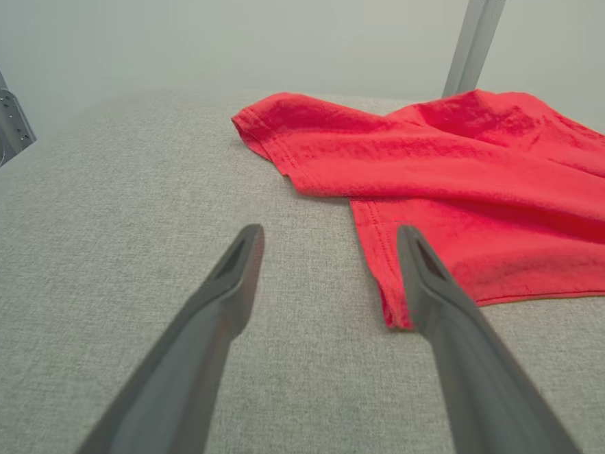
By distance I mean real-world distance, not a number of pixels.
The distance of the spot at pixel 549,136 from the spot at pixel 139,188 is about 14.0 inches.
Comparing the spot at pixel 249,71 with the spot at pixel 584,239, the nearer to the camera is the spot at pixel 584,239.
The spot at pixel 584,239 and the spot at pixel 249,71 are 26.4 inches apart.
